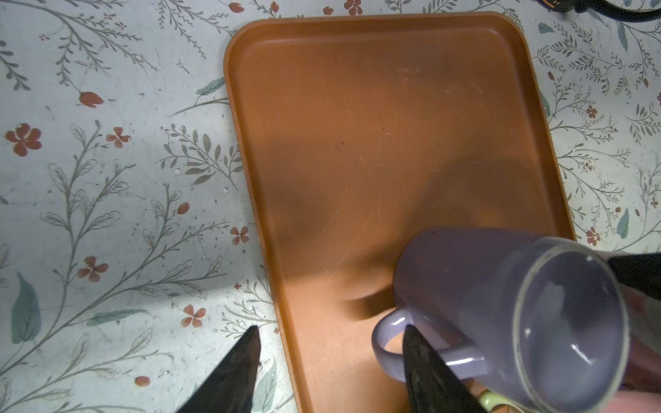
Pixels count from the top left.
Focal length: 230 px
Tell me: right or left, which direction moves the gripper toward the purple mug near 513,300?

Right.

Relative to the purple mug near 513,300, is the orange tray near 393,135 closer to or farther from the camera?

Farther.

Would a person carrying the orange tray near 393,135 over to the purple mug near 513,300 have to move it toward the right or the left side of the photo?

Right.

